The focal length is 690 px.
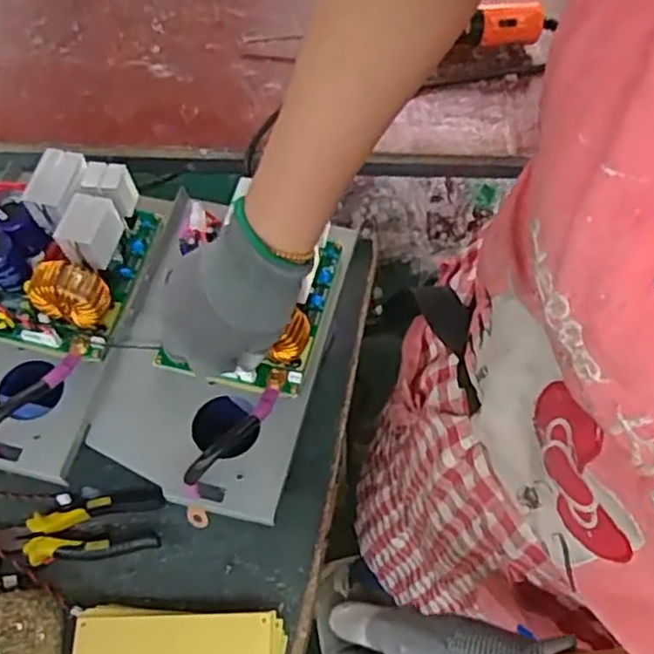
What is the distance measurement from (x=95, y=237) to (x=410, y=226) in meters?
0.66

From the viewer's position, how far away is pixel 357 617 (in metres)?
0.37

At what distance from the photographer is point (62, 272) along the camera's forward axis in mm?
554

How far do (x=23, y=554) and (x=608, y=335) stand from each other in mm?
525

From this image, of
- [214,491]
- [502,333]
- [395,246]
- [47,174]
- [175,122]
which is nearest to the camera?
[502,333]

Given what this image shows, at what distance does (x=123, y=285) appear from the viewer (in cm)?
60.7

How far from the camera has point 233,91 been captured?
74.9 centimetres

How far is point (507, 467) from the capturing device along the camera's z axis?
1.080 feet

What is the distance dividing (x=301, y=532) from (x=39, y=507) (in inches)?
9.19

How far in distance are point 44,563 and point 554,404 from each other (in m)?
0.47

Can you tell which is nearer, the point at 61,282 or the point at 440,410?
the point at 440,410

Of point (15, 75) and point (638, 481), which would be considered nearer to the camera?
point (638, 481)

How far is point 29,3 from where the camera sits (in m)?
0.82

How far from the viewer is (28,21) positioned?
0.81m

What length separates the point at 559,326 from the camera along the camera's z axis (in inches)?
9.63

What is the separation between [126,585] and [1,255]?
29.0 cm

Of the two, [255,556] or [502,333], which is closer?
[502,333]

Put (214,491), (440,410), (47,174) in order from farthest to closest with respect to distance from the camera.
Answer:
(47,174) → (214,491) → (440,410)

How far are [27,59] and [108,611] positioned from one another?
22.93 inches

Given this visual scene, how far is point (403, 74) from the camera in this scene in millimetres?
399

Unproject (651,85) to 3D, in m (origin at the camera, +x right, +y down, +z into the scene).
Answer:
(0.089, -0.065, 0.196)

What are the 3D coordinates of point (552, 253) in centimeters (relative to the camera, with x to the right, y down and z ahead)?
(7.8, -2.4, 24.1)

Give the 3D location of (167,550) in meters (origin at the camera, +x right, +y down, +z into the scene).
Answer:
(-0.136, 0.193, 0.578)
